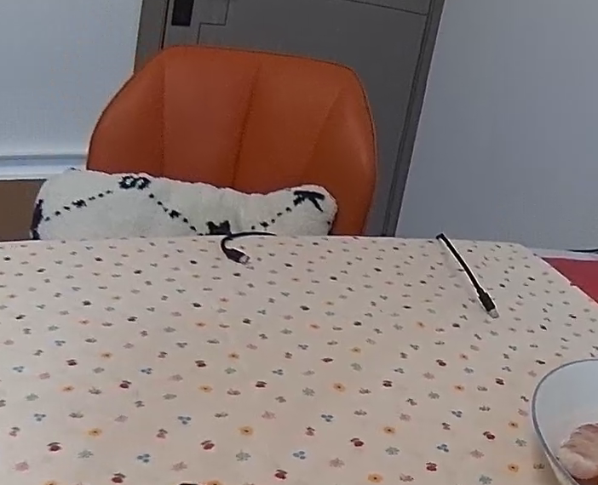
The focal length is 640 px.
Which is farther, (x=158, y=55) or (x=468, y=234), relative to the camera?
(x=468, y=234)

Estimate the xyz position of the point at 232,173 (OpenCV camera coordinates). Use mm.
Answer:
(-112, -118, 1067)

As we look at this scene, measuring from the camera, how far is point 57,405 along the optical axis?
356 millimetres

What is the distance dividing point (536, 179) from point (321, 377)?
1.173 m

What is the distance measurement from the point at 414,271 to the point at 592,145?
83.8cm

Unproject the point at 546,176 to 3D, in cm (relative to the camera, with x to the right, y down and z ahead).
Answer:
(56.3, -16.5, 138.6)

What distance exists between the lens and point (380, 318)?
1.674ft

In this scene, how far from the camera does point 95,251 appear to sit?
57.4cm

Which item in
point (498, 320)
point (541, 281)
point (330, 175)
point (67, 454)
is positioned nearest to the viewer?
point (67, 454)

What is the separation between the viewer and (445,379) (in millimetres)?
433

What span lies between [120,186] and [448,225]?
3.610ft

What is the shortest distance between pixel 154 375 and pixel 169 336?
0.054m

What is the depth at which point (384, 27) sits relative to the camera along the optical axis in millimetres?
1840

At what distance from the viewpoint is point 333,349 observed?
0.457 metres

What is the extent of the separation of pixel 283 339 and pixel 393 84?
1.589 m

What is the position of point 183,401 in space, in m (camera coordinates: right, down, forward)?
(-0.073, 0.095, 0.378)

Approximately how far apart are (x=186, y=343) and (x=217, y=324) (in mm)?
37

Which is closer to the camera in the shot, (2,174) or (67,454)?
(67,454)

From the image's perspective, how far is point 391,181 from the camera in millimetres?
2046

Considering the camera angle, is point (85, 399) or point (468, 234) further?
point (468, 234)

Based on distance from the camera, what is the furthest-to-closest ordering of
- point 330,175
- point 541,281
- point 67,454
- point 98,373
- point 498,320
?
1. point 330,175
2. point 541,281
3. point 498,320
4. point 98,373
5. point 67,454

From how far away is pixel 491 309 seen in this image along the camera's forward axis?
1.799ft

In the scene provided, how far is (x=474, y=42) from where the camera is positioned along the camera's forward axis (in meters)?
1.686
